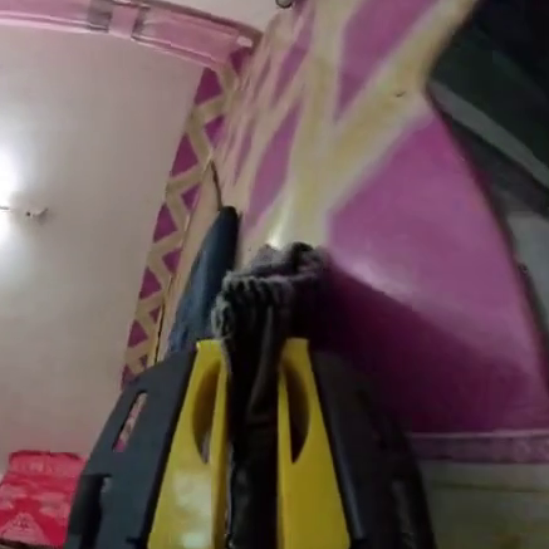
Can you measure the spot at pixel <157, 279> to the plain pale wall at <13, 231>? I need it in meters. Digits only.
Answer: 1.029
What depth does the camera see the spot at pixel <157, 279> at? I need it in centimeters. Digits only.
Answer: 226.2
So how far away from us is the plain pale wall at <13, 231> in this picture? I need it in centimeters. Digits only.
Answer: 195.2
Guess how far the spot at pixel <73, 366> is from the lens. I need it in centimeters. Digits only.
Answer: 244.5
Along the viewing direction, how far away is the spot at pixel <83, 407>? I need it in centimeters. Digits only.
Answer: 262.8
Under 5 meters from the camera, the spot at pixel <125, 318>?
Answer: Yes.
